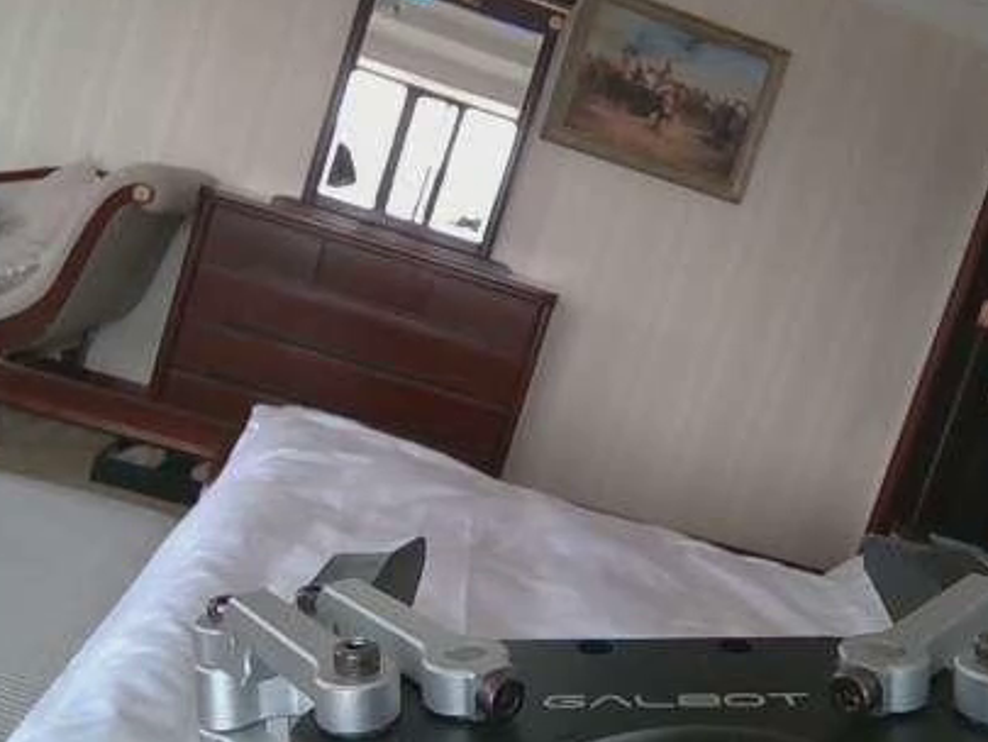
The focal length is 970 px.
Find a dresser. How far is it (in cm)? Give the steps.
Location: (359, 323)
Edge pixels: (176, 293), (527, 387)
Apparent span = √((527 - 176)² + (387 - 293)²) = 363 px
Real span ≈ 113.5 cm
Distance = focal length · real span / apparent span = 970 · 113.5 / 363 = 303.3 cm
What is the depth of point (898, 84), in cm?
370.9
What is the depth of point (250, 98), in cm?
336.1
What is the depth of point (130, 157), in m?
3.324
